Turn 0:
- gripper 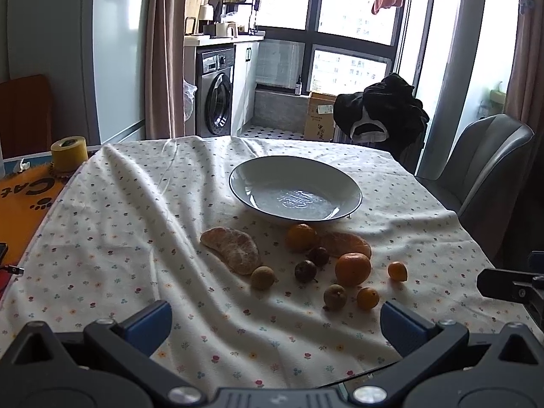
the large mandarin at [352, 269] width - 4.5 cm
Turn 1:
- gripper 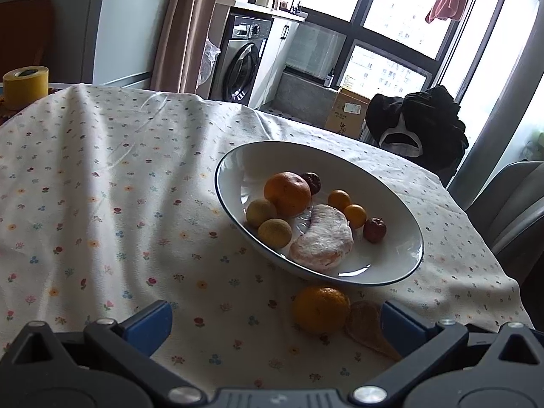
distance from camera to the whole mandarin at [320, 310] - 20.1 cm
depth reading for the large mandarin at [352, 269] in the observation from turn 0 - 36.3 cm
